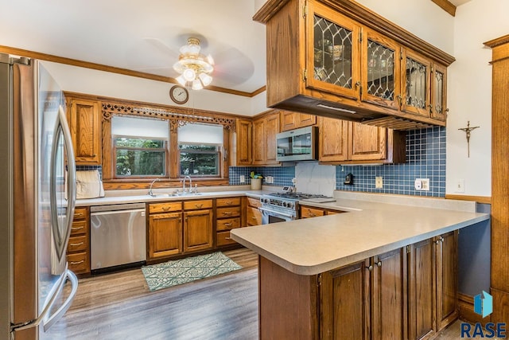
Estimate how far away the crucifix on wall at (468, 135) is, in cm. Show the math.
Endpoints: (478, 126), (468, 157)
True size ~ 29.5 cm
Size in pixels = sqrt((478 - 468)**2 + (157 - 126)**2) = 33 px
Focal length ~ 240 px
Distance from the camera = focal length * true size / size in pixels = 240 * 29.5 / 33 = 214.5 cm
